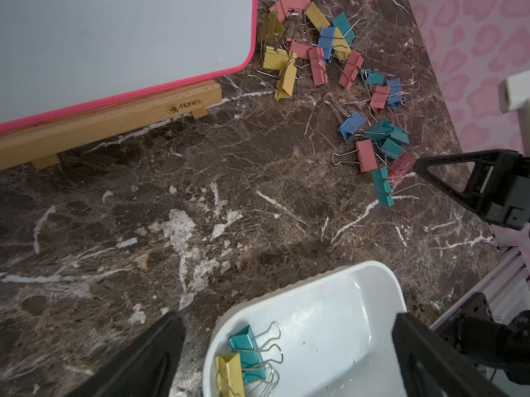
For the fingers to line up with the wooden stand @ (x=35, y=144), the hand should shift 197 millimeters to the left.
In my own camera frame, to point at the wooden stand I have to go up.
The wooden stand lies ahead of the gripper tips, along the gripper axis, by 110 millimeters.
